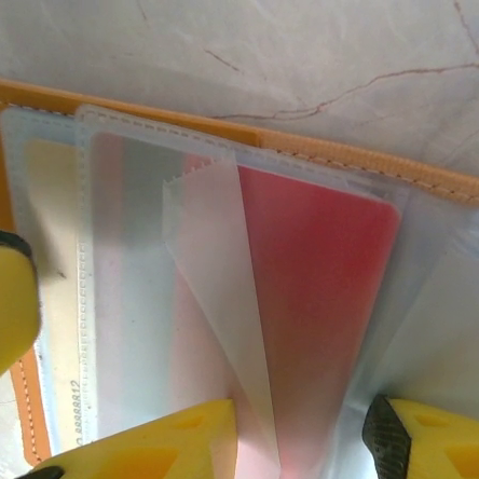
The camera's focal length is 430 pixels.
Distance from the claw tips to the glossy red card at pixel x=314, y=271 is estimated at 3.7 centimetres.
